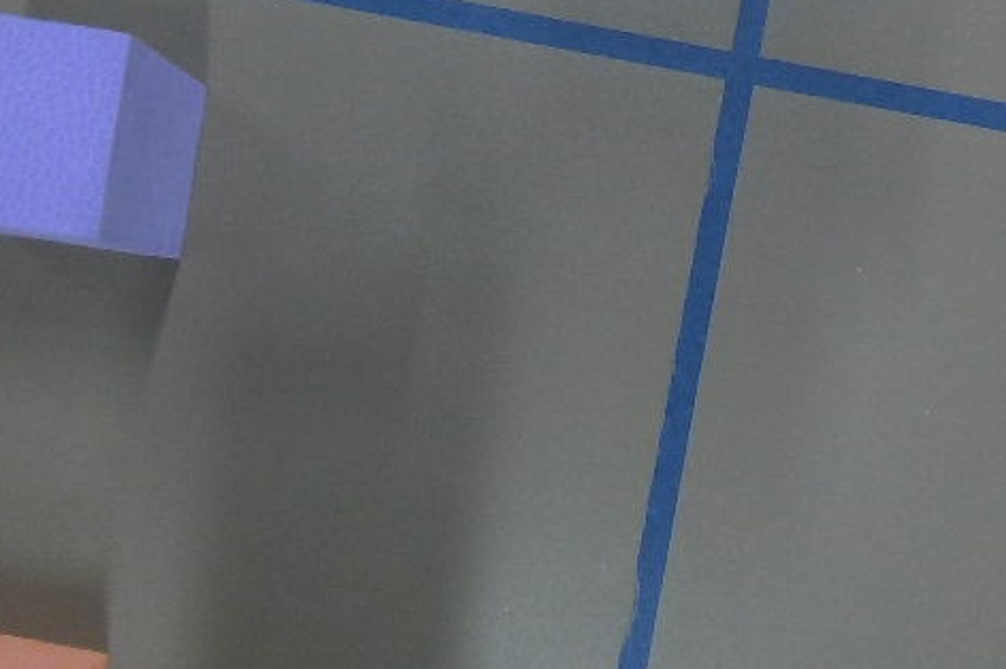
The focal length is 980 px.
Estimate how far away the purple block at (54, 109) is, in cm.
28.3
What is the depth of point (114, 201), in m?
0.286
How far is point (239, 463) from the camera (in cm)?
33.8
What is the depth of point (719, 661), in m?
0.342
